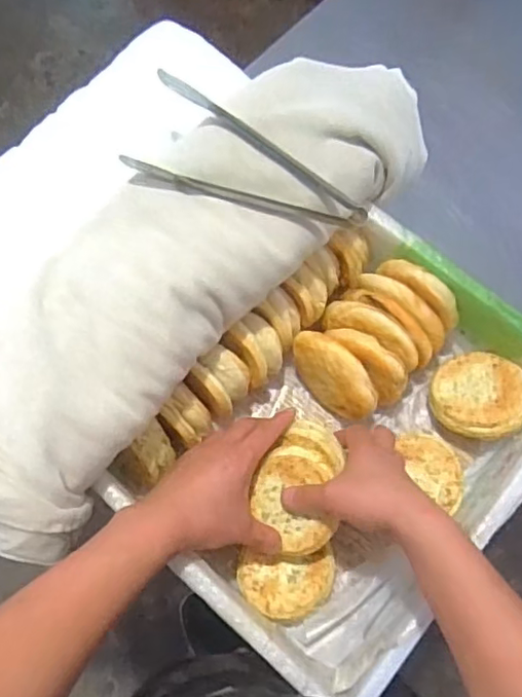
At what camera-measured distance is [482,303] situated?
2.140 ft

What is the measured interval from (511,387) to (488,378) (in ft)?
0.08

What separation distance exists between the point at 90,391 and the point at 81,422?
1.09 inches

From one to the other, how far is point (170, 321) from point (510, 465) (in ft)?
1.22

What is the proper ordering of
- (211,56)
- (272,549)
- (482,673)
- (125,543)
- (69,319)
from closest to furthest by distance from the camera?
(482,673), (125,543), (69,319), (272,549), (211,56)

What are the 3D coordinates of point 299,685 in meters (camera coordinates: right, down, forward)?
(0.032, 0.288, 0.539)

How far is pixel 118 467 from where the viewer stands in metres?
0.68

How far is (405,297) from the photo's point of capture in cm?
65.7

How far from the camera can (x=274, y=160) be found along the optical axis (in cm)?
57.9

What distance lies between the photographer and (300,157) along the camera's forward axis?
585mm

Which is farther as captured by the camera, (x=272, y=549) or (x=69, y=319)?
(x=272, y=549)

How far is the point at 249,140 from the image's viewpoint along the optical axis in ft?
1.88

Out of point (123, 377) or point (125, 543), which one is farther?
point (123, 377)

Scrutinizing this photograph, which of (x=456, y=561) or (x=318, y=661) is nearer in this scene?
(x=456, y=561)

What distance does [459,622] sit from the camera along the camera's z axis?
0.45 metres

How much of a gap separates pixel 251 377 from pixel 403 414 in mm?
188

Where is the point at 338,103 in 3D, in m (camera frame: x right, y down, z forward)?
(0.077, -0.244, 0.610)

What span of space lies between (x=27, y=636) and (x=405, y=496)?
0.30m

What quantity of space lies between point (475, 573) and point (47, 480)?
1.093 feet

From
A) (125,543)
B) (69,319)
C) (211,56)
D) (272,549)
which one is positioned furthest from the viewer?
(211,56)

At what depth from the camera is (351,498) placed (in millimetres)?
528

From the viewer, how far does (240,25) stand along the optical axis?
6.157 feet

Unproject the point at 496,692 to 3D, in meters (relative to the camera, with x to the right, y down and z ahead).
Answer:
(0.153, 0.223, 0.415)
